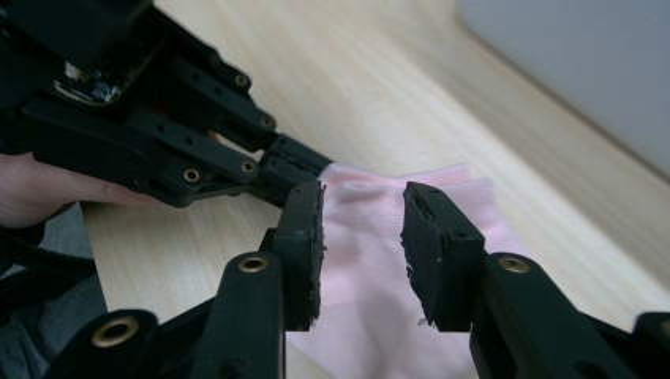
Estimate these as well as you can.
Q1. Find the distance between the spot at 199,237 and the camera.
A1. Its depth is about 176 millimeters.

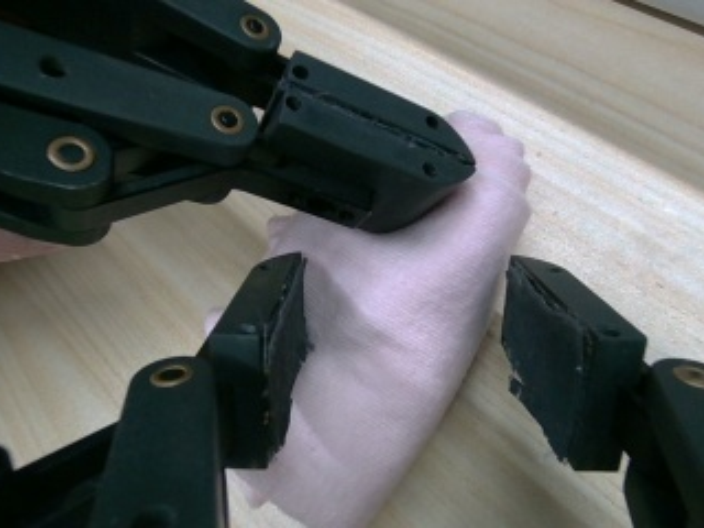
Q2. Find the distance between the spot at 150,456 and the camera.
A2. Its depth is about 51 millimeters.

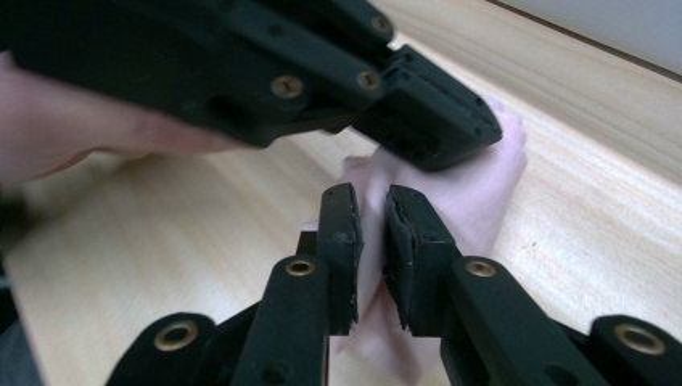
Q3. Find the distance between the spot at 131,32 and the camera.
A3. Its depth is about 61 millimeters.

